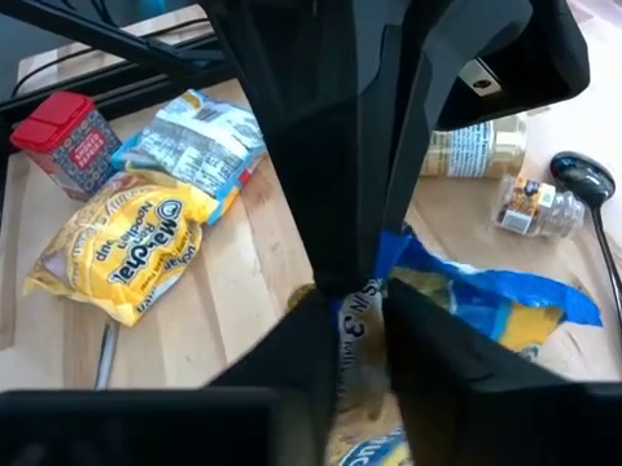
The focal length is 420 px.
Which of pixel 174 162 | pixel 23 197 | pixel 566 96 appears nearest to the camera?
pixel 566 96

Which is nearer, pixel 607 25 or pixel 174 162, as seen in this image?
pixel 174 162

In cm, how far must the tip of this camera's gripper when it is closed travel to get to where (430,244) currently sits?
24.2

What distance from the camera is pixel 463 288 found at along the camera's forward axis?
11.3cm

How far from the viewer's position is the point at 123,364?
12.77 inches

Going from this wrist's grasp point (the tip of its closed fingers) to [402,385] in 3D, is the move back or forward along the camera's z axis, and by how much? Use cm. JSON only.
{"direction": "back", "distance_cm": 2.2}

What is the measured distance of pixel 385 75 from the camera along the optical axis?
82mm

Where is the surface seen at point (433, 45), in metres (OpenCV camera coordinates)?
(0.027, -0.042, 0.092)

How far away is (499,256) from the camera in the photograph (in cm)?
32.2

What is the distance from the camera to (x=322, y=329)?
0.076 meters

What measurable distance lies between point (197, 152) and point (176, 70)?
0.149 m

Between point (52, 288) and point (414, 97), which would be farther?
point (52, 288)

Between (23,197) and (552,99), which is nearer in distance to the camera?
(552,99)

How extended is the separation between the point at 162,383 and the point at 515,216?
28.5 cm

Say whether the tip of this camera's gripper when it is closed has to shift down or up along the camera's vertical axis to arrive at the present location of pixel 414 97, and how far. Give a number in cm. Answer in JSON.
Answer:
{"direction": "up", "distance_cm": 4.7}

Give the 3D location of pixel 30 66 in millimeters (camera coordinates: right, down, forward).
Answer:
(-370, -220, 565)

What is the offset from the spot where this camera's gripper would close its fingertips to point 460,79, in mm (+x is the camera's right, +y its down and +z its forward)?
(43, -77, 51)

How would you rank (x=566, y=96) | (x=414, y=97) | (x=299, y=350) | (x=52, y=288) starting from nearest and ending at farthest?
(x=299, y=350) → (x=414, y=97) → (x=566, y=96) → (x=52, y=288)

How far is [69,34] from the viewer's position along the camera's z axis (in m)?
0.402

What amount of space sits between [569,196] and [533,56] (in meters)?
0.197

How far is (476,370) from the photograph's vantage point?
0.198 feet

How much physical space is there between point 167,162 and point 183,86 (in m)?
0.154

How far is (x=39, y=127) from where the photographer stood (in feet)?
1.189

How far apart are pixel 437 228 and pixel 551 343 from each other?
0.118 metres

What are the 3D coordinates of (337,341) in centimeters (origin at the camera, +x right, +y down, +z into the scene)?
(0.6, 2.3, 8.9)

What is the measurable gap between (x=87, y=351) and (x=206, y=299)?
0.099m

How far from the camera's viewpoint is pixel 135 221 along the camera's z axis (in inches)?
13.53
